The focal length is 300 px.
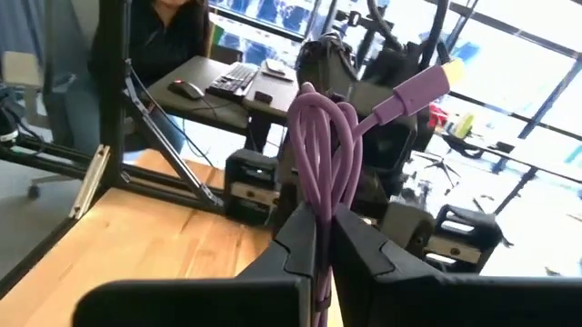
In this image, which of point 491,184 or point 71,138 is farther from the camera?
point 491,184

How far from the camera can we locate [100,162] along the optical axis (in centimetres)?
60.3

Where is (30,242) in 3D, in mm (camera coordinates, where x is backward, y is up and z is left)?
(-1340, -363, 1227)

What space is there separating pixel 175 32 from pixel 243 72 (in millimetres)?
355

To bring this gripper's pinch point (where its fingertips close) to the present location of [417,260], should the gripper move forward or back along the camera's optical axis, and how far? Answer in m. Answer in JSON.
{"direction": "back", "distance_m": 0.045}

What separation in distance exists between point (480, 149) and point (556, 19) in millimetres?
2176

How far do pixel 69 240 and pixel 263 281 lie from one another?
65.1 cm

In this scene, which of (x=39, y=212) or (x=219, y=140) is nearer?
(x=219, y=140)

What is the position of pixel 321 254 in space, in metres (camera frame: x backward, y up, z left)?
(-0.094, -0.029, -0.008)

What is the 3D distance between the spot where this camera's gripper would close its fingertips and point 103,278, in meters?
0.538

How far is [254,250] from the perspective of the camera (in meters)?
0.645

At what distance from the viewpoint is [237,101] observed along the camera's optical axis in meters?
1.130

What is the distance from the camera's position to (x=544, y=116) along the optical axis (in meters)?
3.865

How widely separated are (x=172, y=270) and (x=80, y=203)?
0.772ft

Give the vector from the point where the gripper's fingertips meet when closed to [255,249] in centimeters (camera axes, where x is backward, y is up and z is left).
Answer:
(-53.9, -17.0, 10.2)

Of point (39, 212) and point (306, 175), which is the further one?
point (39, 212)

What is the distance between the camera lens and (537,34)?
3.273 metres

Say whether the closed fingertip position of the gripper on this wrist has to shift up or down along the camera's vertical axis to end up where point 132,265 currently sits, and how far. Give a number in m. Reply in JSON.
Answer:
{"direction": "down", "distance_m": 0.165}

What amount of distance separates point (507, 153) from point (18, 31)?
378.0 cm

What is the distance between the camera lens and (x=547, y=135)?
403.3 cm

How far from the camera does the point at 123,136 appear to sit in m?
0.609

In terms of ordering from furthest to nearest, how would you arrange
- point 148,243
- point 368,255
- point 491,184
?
1. point 491,184
2. point 148,243
3. point 368,255

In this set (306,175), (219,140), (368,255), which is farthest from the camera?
(219,140)

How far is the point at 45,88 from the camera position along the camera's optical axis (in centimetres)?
136.4

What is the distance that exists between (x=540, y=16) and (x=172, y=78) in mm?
3961

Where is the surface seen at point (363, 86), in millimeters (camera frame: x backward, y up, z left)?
(-244, 64, -55)

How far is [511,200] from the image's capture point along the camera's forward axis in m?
2.991
